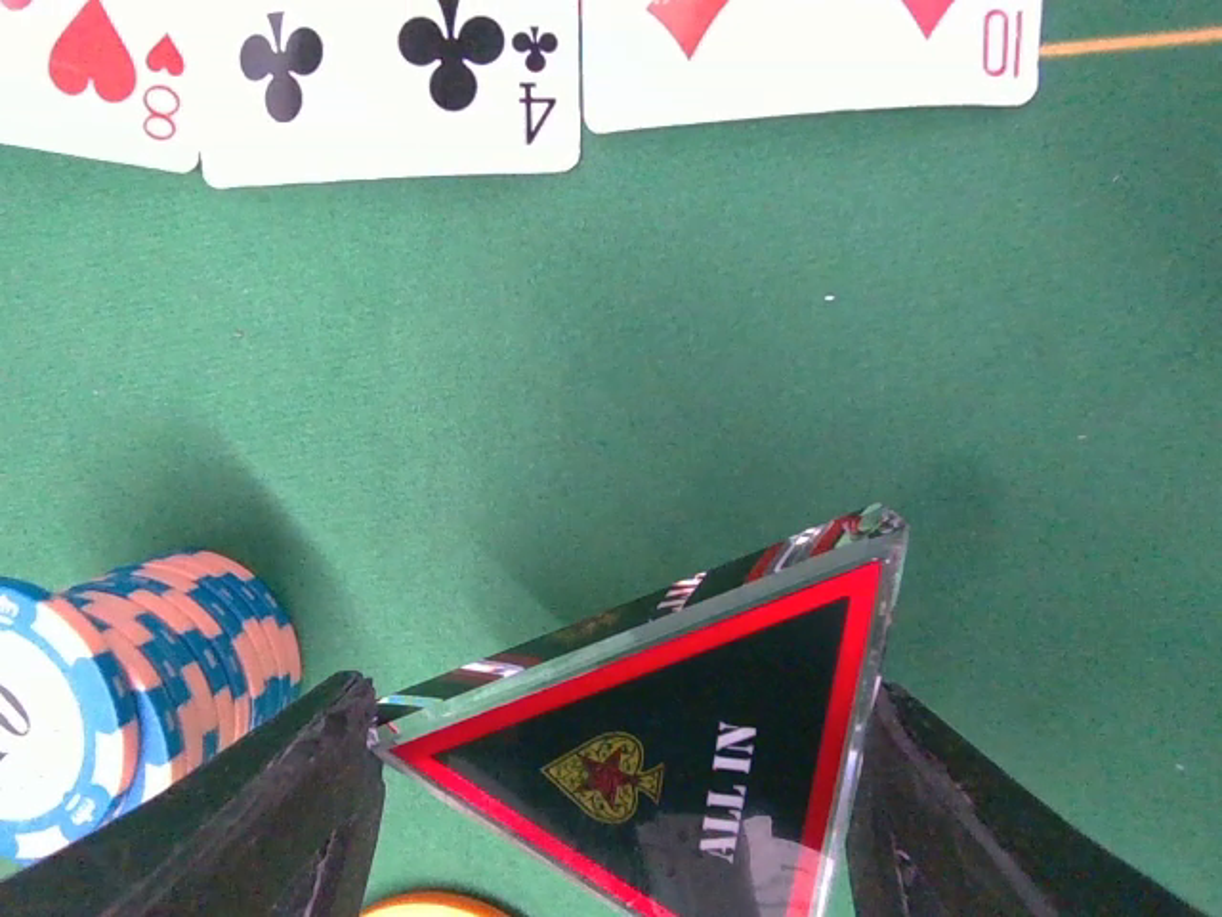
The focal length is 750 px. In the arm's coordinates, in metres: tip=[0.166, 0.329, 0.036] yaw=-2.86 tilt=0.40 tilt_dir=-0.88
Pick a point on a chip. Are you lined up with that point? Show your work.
Chip: pixel (69, 734)
Spot straight below the gripper: (621, 709)
Offset right in the image ≈ -0.074 m
Offset up in the image ≈ -0.005 m
Image right, in the arm's axes = (cos(yaw), sin(yaw)) = (cos(-2.86), sin(-2.86)) = (-0.961, -0.278)
Image up, in the arm's axes = (-sin(yaw), cos(yaw)) = (0.278, -0.961)
Move = offset right × image right + offset up × image up = -0.074 × (-0.961, -0.278) + (-0.005) × (0.278, -0.961) = (0.070, 0.025) m
Goal = tip + move = (0.166, 0.329) + (0.070, 0.025) = (0.236, 0.354) m
Distance to move = √(0.070² + 0.025²) = 0.074 m
Lined up (within 0.02 m)? 0.074 ≥ 0.02, so no
